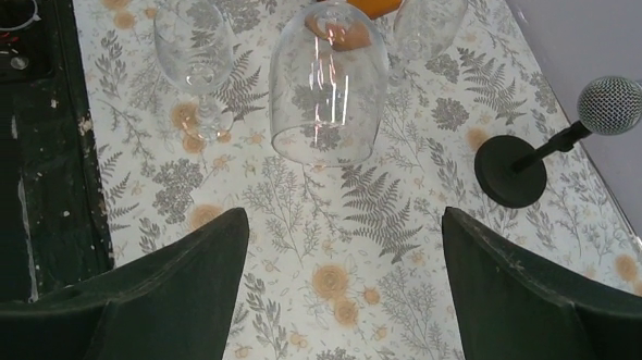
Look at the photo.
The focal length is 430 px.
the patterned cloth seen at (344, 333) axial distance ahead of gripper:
0.094 m.
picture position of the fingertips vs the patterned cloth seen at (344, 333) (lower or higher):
Higher.
